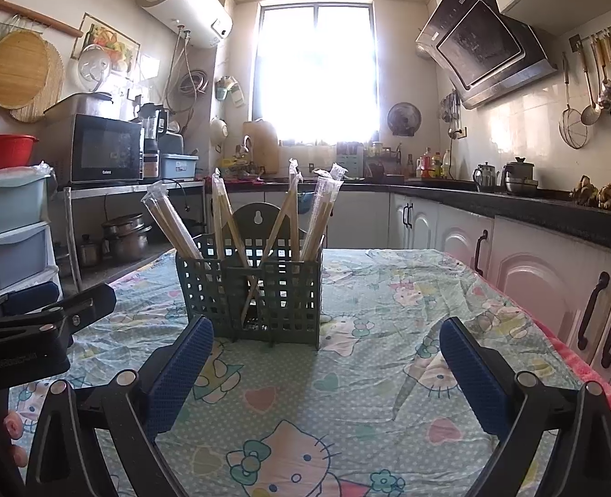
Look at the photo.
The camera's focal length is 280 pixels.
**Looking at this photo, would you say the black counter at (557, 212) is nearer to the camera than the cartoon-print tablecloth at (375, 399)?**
no

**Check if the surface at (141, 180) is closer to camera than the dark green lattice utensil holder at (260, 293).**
no

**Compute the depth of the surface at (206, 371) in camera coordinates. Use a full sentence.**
The camera is separated from the surface at (206, 371) by 0.265 meters.

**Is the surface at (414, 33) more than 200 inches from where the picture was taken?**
no

